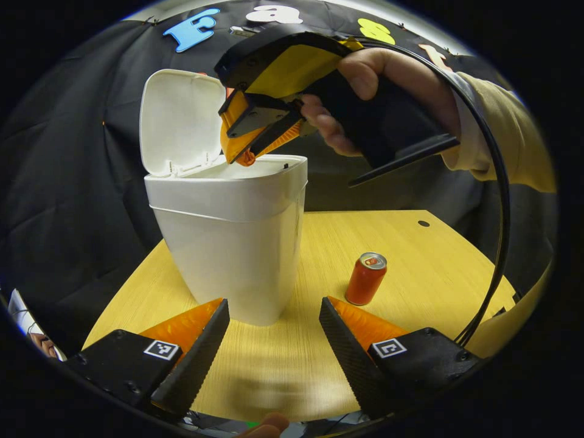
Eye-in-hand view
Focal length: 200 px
From the viewpoint, the point at 130,227 is farther than the point at 157,207 by approximately 36.8cm.
The camera sees the pop can near 365,278 at a depth of 30.2cm.
Measured from the camera, the closer of the point at 356,319 and the point at 145,100 is the point at 356,319.
Judging by eye, the point at 216,314 is 10.8cm from the camera.
The z-distance from the camera to the point at 353,219 is 67.4cm.
Measured from the camera, the point at 436,236 is 56.8cm away.
From the pop can near 365,278 to the point at 157,207 it is 33.7cm.
